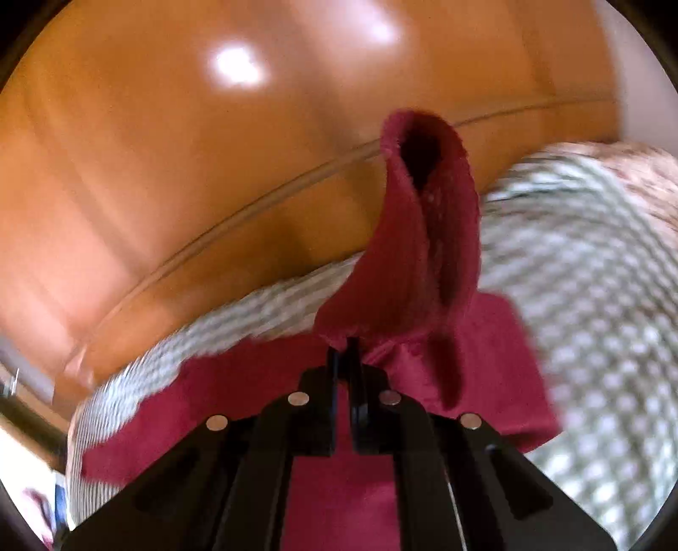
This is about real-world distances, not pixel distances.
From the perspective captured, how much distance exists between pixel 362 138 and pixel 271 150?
0.12 meters

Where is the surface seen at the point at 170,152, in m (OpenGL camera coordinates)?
(-0.237, 0.185, -0.274)

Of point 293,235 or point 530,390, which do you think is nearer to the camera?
point 530,390

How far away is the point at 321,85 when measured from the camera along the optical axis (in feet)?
0.85

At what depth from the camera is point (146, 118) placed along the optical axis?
228 mm

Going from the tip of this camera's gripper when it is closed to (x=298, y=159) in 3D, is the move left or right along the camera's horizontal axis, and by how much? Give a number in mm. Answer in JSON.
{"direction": "left", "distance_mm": 57}

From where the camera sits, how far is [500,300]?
0.25 metres

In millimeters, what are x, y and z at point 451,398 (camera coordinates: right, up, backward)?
(98, -99, -200)

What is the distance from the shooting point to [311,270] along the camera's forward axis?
451 millimetres

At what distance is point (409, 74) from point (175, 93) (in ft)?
1.03

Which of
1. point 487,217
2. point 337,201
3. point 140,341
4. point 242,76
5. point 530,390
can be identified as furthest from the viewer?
point 140,341

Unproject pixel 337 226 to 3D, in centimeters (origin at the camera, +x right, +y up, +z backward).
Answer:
(-0.3, 9.2, -40.6)

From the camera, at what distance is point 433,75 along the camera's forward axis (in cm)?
25.8

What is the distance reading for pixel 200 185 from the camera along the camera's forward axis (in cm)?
31.8

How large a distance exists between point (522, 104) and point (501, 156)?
11.4 centimetres

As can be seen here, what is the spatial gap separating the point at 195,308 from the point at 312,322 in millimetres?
287

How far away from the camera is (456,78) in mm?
261

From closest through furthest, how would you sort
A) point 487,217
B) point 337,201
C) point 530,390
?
point 530,390 < point 487,217 < point 337,201

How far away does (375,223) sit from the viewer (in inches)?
16.20

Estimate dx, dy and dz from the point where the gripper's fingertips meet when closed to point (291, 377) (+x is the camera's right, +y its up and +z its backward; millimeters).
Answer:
(-56, -69, -153)

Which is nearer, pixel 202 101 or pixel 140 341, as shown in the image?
pixel 202 101

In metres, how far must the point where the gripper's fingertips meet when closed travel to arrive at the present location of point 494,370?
0.17

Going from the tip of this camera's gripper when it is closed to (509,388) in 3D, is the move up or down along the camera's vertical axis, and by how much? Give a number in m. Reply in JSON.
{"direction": "down", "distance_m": 0.056}

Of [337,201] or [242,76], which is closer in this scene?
[242,76]

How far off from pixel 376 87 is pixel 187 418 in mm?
527

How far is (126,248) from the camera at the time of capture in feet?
1.15

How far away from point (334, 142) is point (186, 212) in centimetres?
24.3
